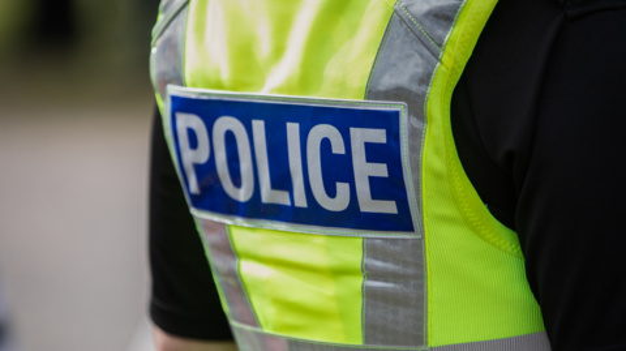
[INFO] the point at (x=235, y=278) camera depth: 1.013 m
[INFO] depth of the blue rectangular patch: 0.920 m
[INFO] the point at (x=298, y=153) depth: 0.915 m
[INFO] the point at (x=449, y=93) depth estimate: 0.842 m
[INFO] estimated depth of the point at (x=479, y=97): 0.834 m
